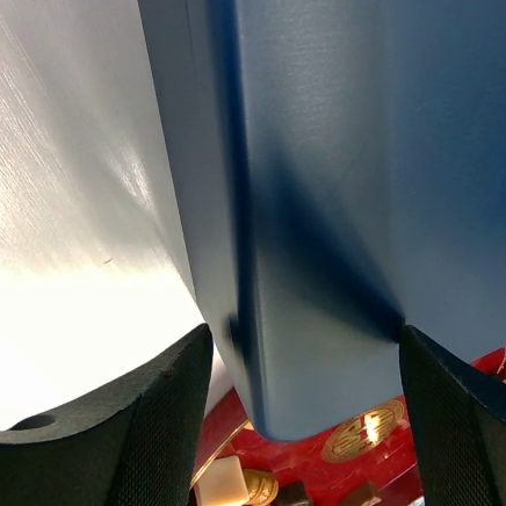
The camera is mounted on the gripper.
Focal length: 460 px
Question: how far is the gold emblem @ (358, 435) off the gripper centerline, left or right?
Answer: Estimate: 3.5 centimeters right.

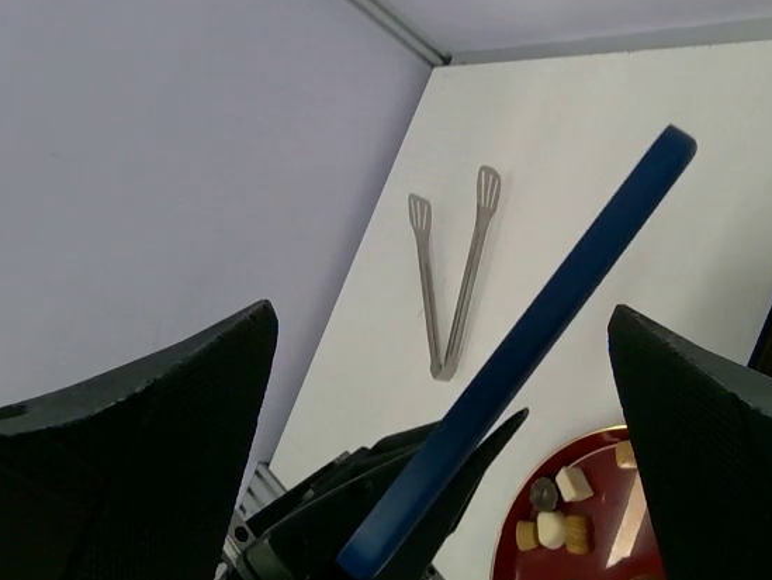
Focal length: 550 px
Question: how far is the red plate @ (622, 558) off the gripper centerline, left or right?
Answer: Estimate: 14.9 centimeters right.

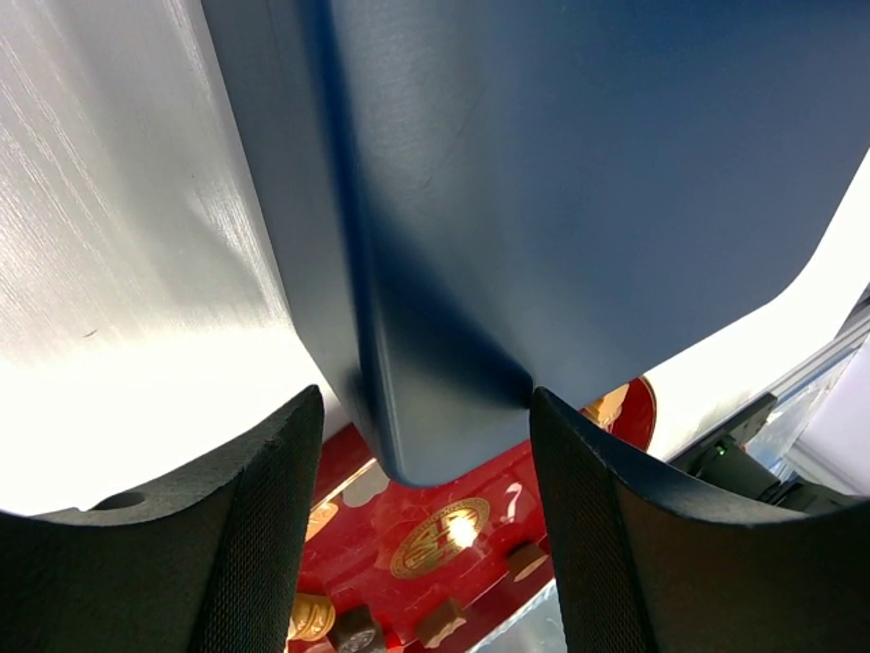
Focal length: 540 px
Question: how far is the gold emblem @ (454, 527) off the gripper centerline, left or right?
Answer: Estimate: 1.5 centimeters right.

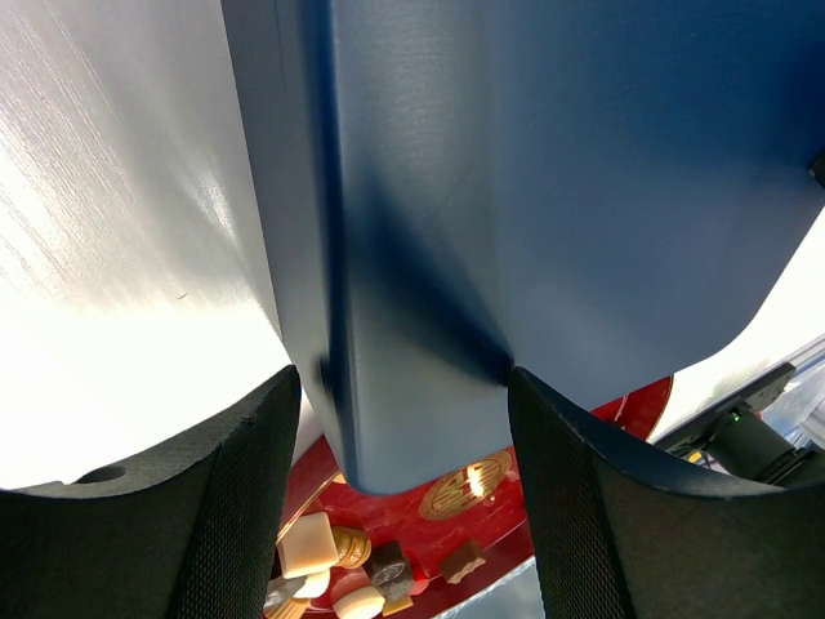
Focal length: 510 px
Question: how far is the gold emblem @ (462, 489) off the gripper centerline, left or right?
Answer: Estimate: 3.6 centimeters right.

